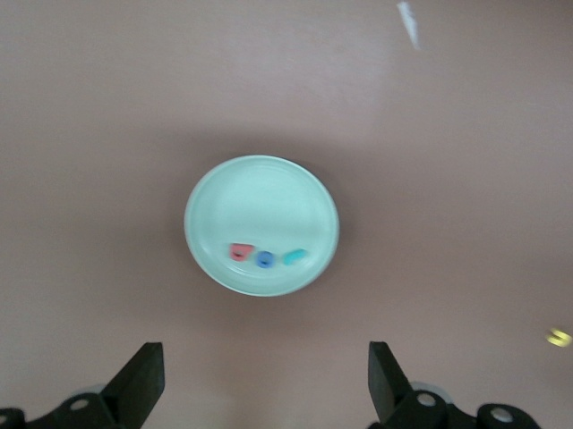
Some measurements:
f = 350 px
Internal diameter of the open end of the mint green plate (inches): 8
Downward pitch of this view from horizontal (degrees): 71
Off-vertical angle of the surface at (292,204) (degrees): 87
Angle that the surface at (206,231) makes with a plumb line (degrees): 68
